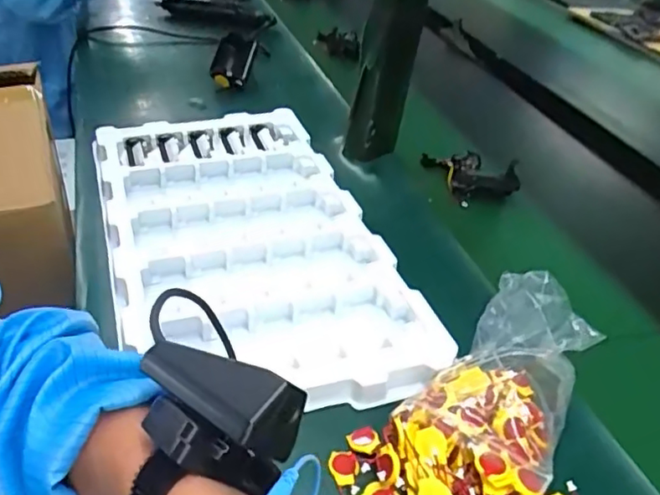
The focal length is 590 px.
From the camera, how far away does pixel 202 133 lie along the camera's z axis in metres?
0.672

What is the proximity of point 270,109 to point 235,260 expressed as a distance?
0.912 ft

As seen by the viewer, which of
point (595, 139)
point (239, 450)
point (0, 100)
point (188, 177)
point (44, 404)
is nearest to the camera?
point (239, 450)

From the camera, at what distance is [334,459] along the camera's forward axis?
1.273 feet

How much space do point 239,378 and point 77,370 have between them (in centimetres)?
9.5

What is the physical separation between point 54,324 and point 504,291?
0.324 metres

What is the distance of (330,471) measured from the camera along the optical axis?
384mm

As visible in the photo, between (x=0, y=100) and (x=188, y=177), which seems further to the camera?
(x=188, y=177)

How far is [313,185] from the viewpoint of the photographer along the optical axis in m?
0.624

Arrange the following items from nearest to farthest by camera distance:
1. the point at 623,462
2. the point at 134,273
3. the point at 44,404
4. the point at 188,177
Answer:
the point at 44,404
the point at 623,462
the point at 134,273
the point at 188,177

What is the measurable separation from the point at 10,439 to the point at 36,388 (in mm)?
25

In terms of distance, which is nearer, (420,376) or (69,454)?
(69,454)

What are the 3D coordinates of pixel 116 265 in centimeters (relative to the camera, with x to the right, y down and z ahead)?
(-18.6, 1.5, 49.5)

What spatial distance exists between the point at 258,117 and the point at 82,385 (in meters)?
0.498

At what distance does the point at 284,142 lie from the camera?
2.213ft

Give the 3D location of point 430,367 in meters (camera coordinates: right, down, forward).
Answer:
(0.072, 0.088, 0.441)

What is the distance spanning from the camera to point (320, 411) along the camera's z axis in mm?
422

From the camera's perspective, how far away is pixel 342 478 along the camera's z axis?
0.381m

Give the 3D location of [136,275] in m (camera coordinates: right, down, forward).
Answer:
(-0.164, 0.024, 0.486)

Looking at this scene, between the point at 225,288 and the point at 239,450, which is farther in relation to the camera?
the point at 225,288

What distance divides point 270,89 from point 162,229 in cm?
27.9

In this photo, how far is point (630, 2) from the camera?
4.071ft

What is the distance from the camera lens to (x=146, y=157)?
25.35 inches
